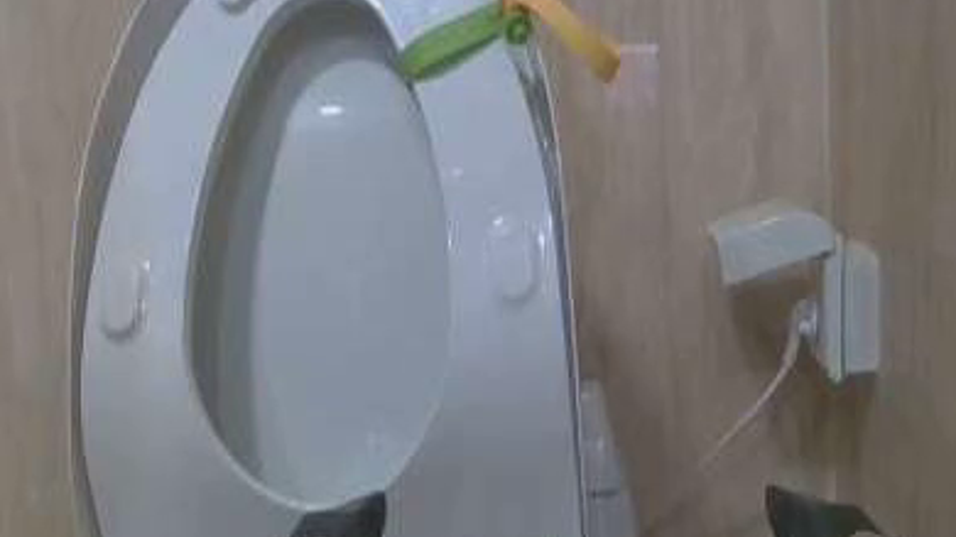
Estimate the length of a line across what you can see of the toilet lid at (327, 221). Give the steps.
Physical span ≈ 37.1 cm
Endpoints: (76, 236), (561, 208)
Span in the image = √((561 − 76)² + (236 − 208)²) = 486 px
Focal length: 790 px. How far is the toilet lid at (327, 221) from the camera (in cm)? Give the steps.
Distance from the camera = focal length × physical span / span in the image = 790 × 37.1 / 486 = 60.3 cm
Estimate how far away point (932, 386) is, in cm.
67.0
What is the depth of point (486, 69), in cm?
59.8
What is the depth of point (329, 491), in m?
0.643
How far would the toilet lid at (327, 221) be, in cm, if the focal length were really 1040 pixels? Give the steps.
Distance from the camera = focal length × physical span / span in the image = 1040 × 37.1 / 486 = 79.4 cm
